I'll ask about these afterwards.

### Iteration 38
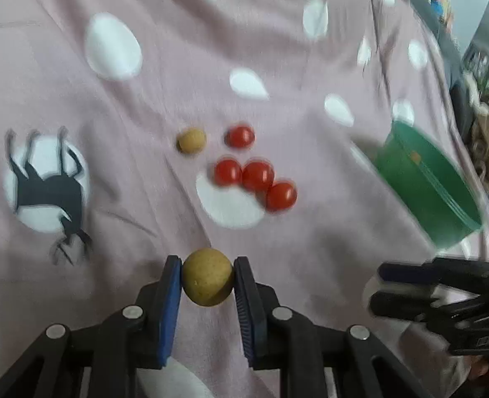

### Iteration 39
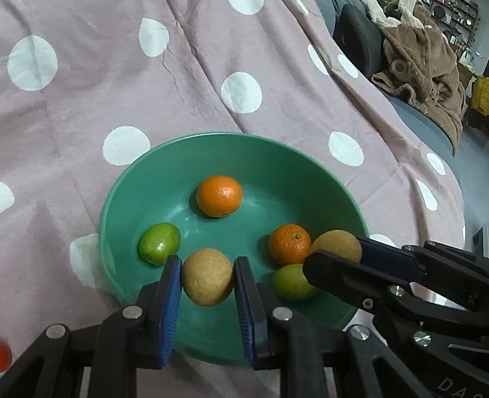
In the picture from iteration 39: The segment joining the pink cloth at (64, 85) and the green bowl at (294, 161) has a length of two hundred ninety-four millimetres.
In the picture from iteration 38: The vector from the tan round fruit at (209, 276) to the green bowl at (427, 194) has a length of two hundred fifty-five millimetres.
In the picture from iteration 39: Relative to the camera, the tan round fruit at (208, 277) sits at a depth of one hundred four millimetres.
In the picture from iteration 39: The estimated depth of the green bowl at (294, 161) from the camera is two hundred fifty-two millimetres.
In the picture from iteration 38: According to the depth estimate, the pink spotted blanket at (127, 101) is two hundred nine millimetres from the camera.
